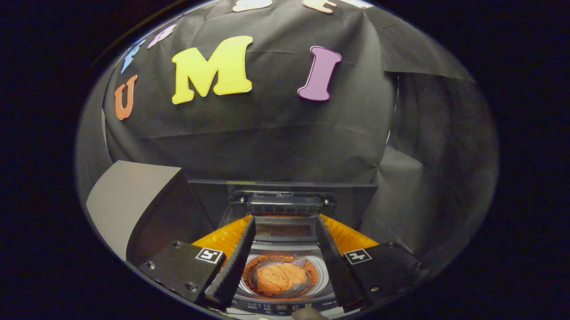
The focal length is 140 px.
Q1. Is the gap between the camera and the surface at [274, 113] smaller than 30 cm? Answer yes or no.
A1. No.

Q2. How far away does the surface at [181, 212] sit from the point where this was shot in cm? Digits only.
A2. 23.6

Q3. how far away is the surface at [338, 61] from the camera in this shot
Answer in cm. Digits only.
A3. 42.2

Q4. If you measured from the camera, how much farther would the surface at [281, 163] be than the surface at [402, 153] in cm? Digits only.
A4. 24.6

